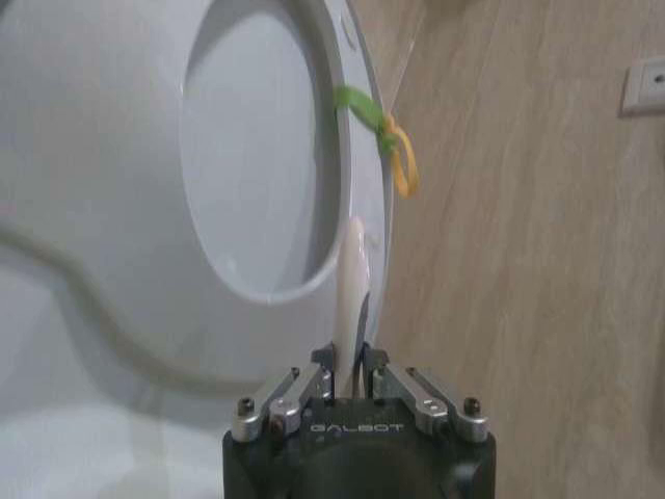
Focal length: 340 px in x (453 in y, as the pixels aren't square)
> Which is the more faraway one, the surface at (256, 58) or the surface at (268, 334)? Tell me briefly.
The surface at (256, 58) is the farther one.
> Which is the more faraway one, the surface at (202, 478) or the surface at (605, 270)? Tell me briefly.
The surface at (605, 270) is the farther one.
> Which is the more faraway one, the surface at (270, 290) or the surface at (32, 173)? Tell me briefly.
The surface at (270, 290) is the farther one.
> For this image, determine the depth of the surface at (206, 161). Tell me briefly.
The surface at (206, 161) sits about 13 inches away.
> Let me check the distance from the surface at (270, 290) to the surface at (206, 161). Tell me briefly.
Estimated: 5 inches.
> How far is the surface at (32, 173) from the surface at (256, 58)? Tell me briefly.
My estimate is 10 inches.
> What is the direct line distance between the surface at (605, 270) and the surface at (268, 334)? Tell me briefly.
Roughly 22 inches.
